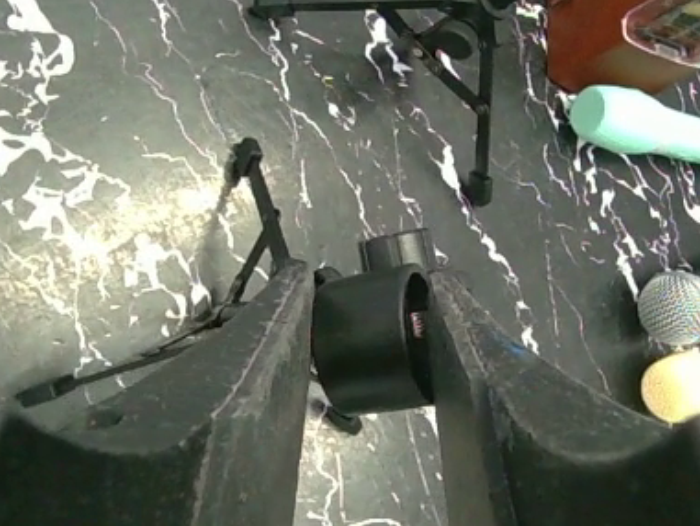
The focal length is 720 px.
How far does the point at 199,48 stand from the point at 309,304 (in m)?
0.289

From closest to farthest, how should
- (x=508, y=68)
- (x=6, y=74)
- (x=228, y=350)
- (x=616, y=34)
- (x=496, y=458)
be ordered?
(x=496, y=458)
(x=228, y=350)
(x=6, y=74)
(x=616, y=34)
(x=508, y=68)

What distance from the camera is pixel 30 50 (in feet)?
1.124

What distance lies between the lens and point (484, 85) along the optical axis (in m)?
0.397

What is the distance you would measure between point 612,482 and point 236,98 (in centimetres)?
36.7

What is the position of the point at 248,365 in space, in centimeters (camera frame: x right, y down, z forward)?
(-1.3, 1.3, 9.5)

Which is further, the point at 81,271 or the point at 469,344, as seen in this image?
the point at 81,271

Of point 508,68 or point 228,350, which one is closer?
point 228,350

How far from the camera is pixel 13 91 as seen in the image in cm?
33.8

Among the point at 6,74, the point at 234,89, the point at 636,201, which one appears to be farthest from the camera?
the point at 636,201

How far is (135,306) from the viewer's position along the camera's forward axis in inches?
13.98

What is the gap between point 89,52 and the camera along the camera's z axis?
355 mm

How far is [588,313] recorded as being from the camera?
489 mm

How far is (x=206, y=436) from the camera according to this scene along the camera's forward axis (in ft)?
0.226

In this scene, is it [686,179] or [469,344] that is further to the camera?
[686,179]

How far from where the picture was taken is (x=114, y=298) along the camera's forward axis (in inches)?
13.81

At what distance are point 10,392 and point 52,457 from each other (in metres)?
0.325

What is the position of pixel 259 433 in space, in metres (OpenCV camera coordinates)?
(-0.010, 0.018, 0.080)

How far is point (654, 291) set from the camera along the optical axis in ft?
1.591

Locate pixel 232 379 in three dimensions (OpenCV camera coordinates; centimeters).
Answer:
(-1.4, 1.4, 9.0)

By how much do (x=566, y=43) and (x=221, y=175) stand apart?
0.261 meters

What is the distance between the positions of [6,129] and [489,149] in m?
0.283
